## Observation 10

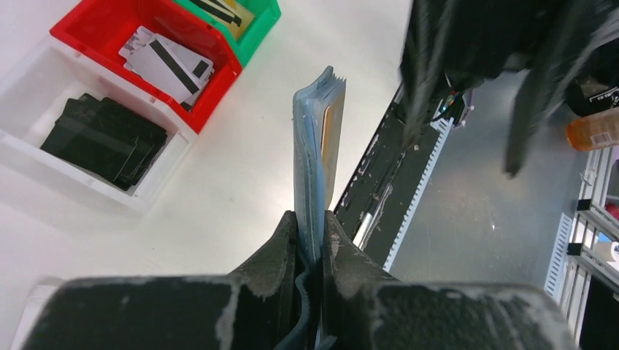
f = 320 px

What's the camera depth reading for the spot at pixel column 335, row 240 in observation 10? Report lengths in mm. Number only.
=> 103
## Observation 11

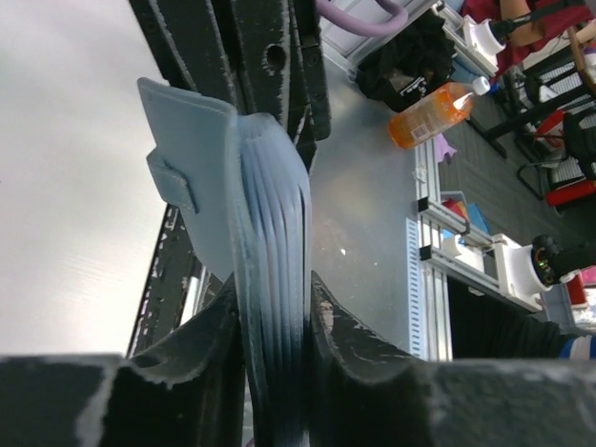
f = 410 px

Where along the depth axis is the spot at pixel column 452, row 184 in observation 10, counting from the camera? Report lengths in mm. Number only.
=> 593
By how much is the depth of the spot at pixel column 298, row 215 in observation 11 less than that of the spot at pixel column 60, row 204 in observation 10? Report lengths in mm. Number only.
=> 274
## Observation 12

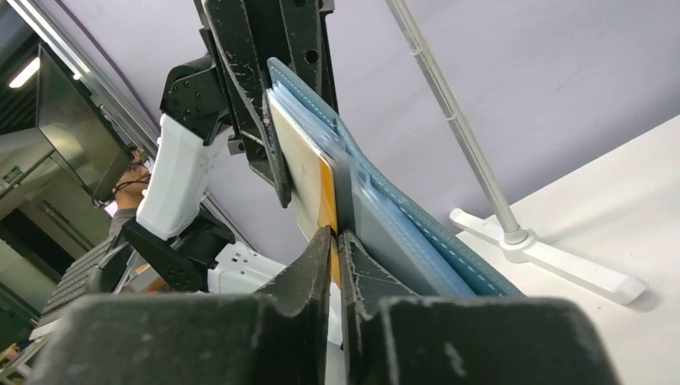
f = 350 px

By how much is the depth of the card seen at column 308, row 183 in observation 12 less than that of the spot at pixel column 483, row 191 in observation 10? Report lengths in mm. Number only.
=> 475
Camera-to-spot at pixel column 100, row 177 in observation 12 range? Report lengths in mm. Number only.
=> 669
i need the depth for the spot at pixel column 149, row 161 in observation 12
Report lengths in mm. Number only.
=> 686
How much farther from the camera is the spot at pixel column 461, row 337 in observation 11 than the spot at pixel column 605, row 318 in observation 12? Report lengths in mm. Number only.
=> 588
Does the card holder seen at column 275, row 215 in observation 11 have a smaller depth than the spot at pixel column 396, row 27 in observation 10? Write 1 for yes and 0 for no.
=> 1
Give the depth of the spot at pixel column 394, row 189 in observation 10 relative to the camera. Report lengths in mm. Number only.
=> 545
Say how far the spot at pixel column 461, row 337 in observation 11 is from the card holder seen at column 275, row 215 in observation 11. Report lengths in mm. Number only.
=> 1007
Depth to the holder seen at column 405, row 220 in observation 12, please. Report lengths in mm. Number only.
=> 113
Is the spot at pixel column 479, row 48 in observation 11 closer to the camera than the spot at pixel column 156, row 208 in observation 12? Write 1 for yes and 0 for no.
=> 0
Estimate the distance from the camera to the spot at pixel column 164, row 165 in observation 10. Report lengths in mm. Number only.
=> 392
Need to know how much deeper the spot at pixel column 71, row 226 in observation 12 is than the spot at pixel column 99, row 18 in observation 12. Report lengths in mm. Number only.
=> 3801
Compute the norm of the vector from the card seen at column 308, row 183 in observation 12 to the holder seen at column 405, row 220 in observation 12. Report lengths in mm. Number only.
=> 48
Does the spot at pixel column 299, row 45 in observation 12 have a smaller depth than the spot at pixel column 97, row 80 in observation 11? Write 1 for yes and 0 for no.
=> 1
